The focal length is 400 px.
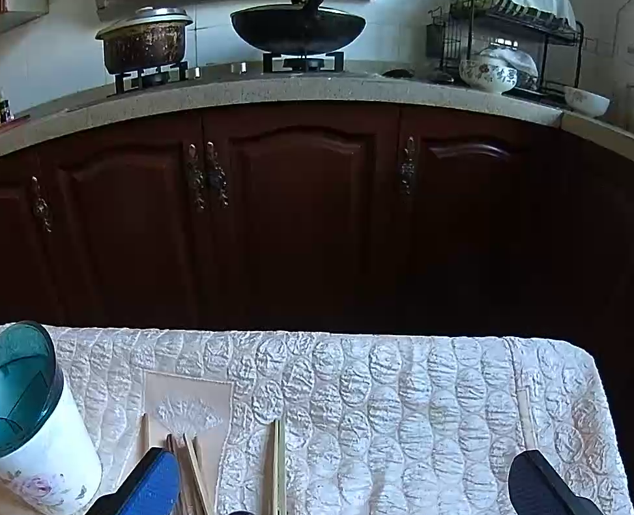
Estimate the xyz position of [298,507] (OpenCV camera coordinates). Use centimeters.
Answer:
(-1.7, 19.8, 27.6)

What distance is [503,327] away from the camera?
3.451 feet

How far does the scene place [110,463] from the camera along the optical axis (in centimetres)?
30.9

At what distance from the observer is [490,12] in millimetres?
951

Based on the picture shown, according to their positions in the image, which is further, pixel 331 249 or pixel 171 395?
pixel 331 249

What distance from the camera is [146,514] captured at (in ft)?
0.26

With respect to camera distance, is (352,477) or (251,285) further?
(251,285)

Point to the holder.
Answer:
(27, 418)

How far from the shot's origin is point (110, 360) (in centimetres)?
38.1

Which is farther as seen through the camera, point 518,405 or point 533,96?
point 533,96

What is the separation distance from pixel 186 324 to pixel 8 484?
76.8cm

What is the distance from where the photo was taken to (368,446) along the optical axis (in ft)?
1.07

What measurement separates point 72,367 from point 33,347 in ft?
0.37

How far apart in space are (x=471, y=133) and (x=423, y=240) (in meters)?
0.28

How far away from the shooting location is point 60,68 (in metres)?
1.08

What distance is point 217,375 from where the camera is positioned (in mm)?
370

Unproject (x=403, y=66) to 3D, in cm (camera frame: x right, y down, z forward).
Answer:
(27.3, -65.0, 121.8)

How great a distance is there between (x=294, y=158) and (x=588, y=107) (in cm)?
88.0
